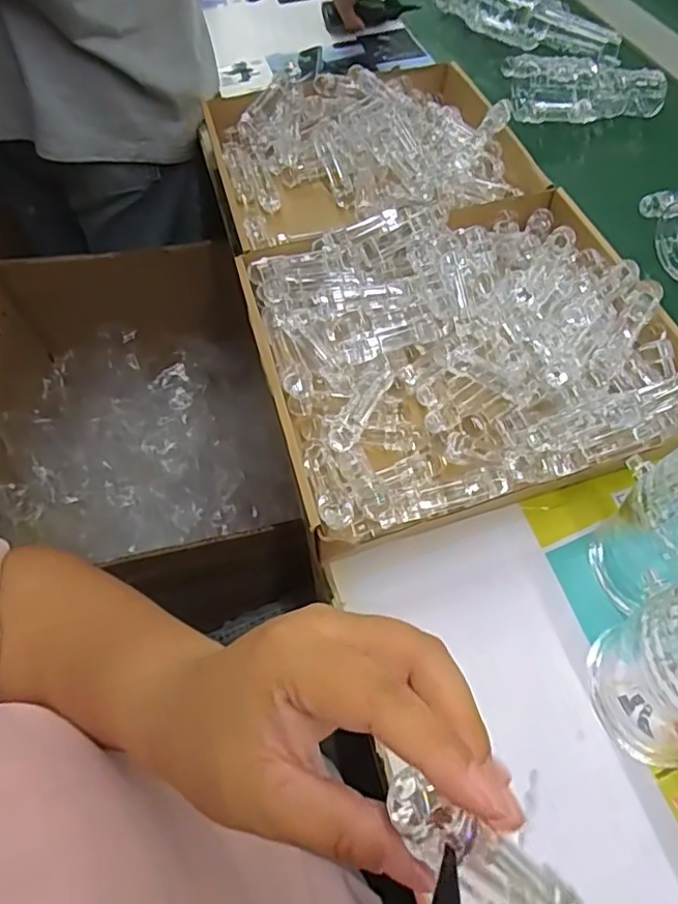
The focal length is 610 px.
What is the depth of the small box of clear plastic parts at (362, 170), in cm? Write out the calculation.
Opposite edges: (219, 172), (506, 115)
Physical size ≈ 31.3 cm
Apparent size = √((506 − 219)² + (172 − 115)²) = 293 px
Distance = focal length × physical size ÷ apparent size = 610 × 31.3 ÷ 293 = 65.2 cm
